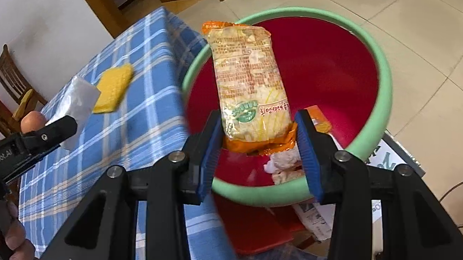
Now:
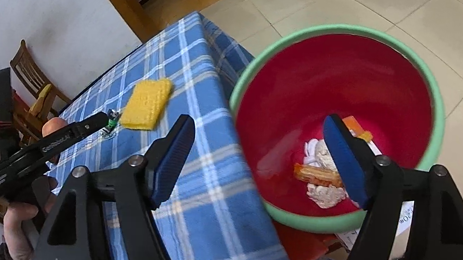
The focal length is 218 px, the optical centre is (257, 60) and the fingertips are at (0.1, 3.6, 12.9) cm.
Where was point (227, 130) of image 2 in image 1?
[174, 104]
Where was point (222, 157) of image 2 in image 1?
[167, 129]
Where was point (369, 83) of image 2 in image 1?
[327, 68]
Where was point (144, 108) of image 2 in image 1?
[107, 91]
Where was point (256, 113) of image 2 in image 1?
[212, 96]
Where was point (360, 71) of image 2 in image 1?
[317, 56]
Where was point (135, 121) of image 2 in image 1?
[99, 104]
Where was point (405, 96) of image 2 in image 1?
[364, 80]
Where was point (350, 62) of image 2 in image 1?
[306, 47]
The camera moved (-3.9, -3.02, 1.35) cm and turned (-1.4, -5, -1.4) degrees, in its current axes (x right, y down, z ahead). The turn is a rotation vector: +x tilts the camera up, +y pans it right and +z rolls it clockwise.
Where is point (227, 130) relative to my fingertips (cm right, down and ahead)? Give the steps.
In image 1: (174, 104)
Lens distortion: small
With the camera's turn undone = (174, 104) rotated by (1.4, 5, 1.4) degrees = (195, 96)
Parallax in y = 96 - 130 = -34 px
Pixels from centre = 96 - 60 = 36 px
Depth = (focal length * move down - pixels from centre * move ahead) / parallax = (218 * (-3.02) - 36 * 1.35) / (-34) = (-658.36 - 48.6) / (-34) = -706.96 / (-34) = 20.8 cm
Right of the camera ≈ -3.0 cm
Down from the camera ≈ 6.9 cm
Offset = (right, down, depth) - fingertips = (-3.0, 6.9, 20.8) - (0.1, 3.6, 12.9) = (-3.1, 3.3, 7.9) cm
Between the fingers? no
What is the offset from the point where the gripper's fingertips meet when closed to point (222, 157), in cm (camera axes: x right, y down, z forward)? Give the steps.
In image 1: (167, 129)
Lens distortion: significant, but it mostly cancels in the depth
With the camera's turn undone = (167, 129) rotated by (1.4, 5, 1.4) degrees = (188, 119)
Parallax in y = 119 - 157 = -38 px
Pixels from centre = 119 - 60 = 59 px
Depth = (focal length * move down - pixels from centre * move ahead) / parallax = (218 * (-3.02) - 59 * 1.35) / (-38) = (-658.36 - 79.65) / (-38) = -738.01 / (-38) = 19.4 cm
Right of the camera ≈ -3.4 cm
Down from the camera ≈ 9.4 cm
Offset = (right, down, depth) - fingertips = (-3.4, 9.4, 19.4) - (0.1, 3.6, 12.9) = (-3.5, 5.8, 6.5) cm
Between the fingers? no
